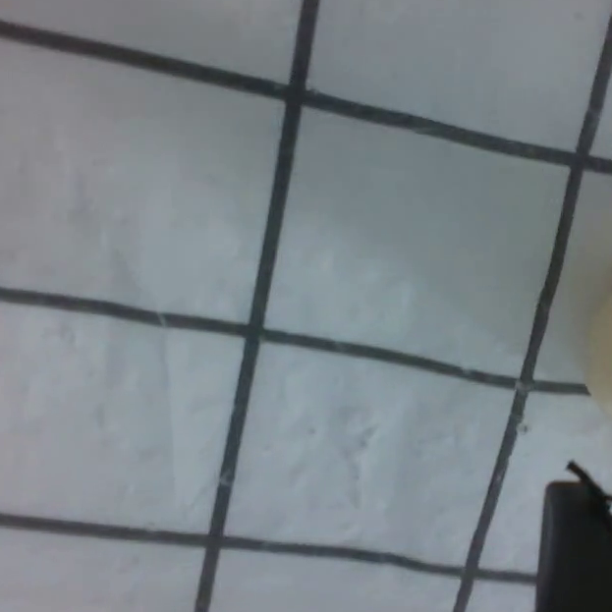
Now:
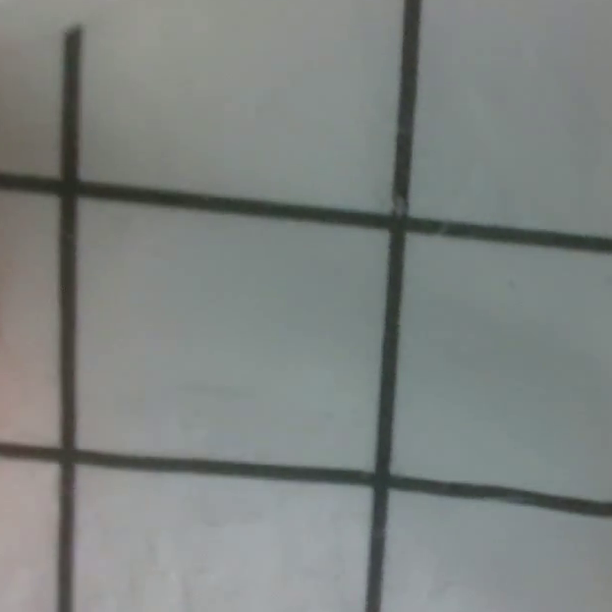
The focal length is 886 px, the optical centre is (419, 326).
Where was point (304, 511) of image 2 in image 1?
[213, 130]
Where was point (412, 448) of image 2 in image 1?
[328, 79]
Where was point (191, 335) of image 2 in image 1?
out of view
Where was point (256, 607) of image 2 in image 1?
[159, 222]
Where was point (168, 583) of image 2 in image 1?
[68, 187]
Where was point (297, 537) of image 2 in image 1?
[204, 157]
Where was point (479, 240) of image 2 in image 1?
out of view
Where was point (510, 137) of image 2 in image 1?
out of view
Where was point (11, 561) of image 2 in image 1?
out of view
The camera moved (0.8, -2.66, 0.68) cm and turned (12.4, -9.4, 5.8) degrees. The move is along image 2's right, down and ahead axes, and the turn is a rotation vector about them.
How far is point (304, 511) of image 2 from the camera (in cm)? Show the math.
Match in image 1: (213, 130)
Lens distortion: small
With the camera's turn undone = (213, 130) rotated by (-12.4, 9.4, -5.8) degrees = (357, 341)
Shift in y = 341 - 511 = -170 px
Pixels from centre = 341 - 326 = 15 px
Depth = (focal length * move down - pixels from centre * move ahead) / shift = (886 * (-2.66) - 15 * 0.68) / (-170) = (-2356.76 - 10.2) / (-170) = -2366.96 / (-170) = 13.9 cm
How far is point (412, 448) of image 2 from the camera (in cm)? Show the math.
Match in image 1: (328, 79)
Lens distortion: small
With the camera's turn undone = (328, 79) rotated by (-12.4, 9.4, -5.8) degrees = (461, 280)
Shift in y = 280 - 448 = -168 px
Pixels from centre = 280 - 326 = -46 px
Depth = (focal length * move down - pixels from centre * move ahead) / shift = (886 * (-2.66) - (-46) * 0.68) / (-168) = (-2356.76 - (-31.28)) / (-168) = -2325.48 / (-168) = 13.8 cm
